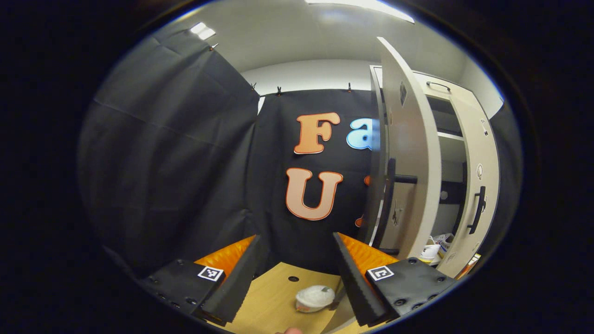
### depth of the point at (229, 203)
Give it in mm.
739

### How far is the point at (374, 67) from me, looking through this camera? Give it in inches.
16.3

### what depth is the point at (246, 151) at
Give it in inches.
34.5

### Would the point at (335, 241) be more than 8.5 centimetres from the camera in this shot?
Yes

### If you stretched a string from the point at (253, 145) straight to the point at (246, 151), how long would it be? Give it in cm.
7.9

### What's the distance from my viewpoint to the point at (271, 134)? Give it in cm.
97.9

